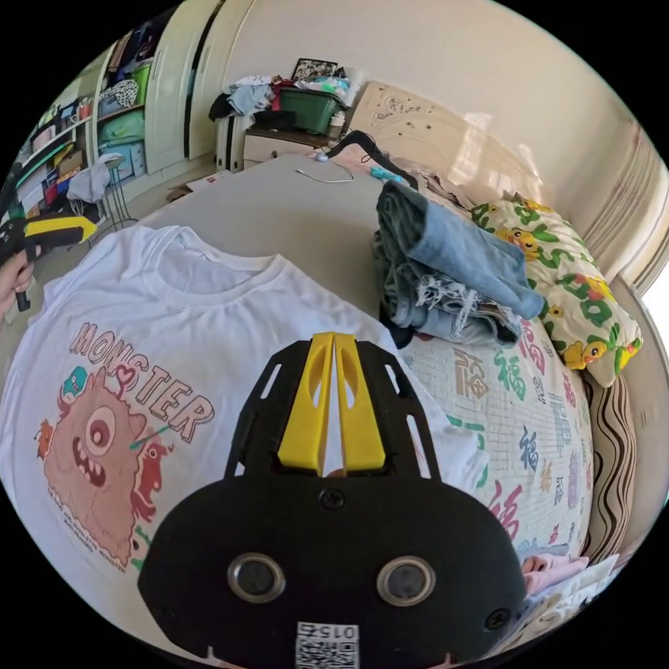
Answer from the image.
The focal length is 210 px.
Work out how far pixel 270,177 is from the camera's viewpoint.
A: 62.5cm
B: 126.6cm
A
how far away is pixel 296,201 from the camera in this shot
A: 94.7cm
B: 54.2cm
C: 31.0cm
B
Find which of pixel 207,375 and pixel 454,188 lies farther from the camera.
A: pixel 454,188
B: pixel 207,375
A
